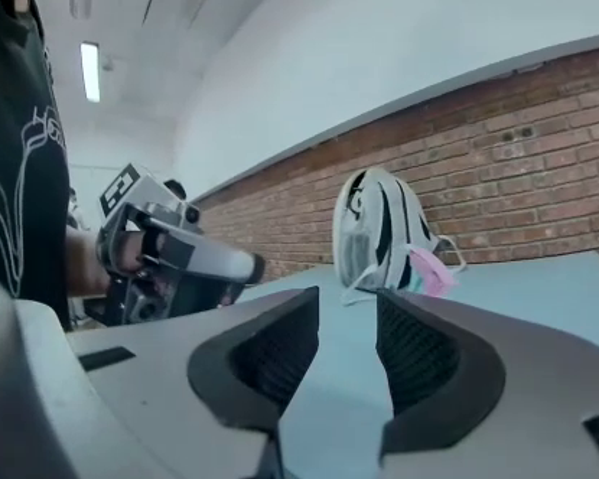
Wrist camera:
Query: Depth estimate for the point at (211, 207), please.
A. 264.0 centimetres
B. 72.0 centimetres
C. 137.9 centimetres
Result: A.
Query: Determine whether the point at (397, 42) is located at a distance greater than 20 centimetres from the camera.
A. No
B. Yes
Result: B.
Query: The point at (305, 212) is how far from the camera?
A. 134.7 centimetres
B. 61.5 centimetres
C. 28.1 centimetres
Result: A.
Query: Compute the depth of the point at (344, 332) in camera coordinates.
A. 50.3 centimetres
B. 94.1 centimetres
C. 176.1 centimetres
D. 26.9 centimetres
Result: A.
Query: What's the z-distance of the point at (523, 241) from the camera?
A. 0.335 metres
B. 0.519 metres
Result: B.
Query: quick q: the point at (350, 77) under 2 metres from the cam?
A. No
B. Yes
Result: B.
